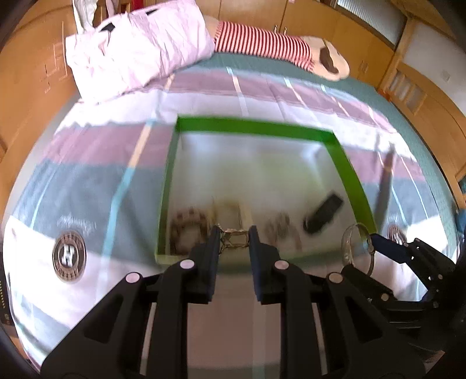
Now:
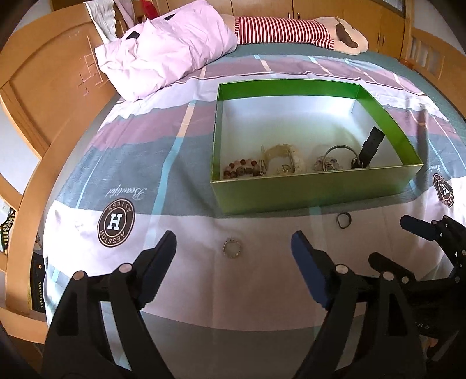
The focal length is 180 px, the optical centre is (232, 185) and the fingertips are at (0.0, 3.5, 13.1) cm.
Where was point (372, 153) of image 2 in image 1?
[325, 220]
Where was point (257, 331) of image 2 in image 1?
[202, 367]
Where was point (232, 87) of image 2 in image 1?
[192, 120]
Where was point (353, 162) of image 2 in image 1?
[305, 223]
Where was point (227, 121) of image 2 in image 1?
[181, 155]
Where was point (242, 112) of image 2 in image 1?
[199, 144]
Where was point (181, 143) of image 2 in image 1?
[131, 176]
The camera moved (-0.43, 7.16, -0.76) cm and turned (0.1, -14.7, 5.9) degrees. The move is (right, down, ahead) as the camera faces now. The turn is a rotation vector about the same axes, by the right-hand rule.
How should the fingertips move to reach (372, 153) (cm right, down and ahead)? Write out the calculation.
Same point in image 1: (325, 220)
Lens distortion: too large to triangulate
Estimated depth ≈ 17.8 cm
Right of the camera ≈ 18.0 cm
Down from the camera ≈ -4.1 cm
Offset = (right, down, depth) − fingertips = (18.0, -4.1, 17.8) − (0.0, 3.5, 13.1) = (18.0, -7.6, 4.7) cm
Between the fingers? no
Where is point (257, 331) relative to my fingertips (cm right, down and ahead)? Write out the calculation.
Same point in image 1: (202, 367)
Lens distortion: too large to triangulate
Estimated depth ≈ 13.6 cm
Right of the camera ≈ 2.5 cm
Down from the camera ≈ 14.8 cm
Offset = (right, down, depth) − fingertips = (2.5, 14.8, 13.6) − (0.0, 3.5, 13.1) = (2.5, 11.3, 0.5) cm
Between the fingers? no
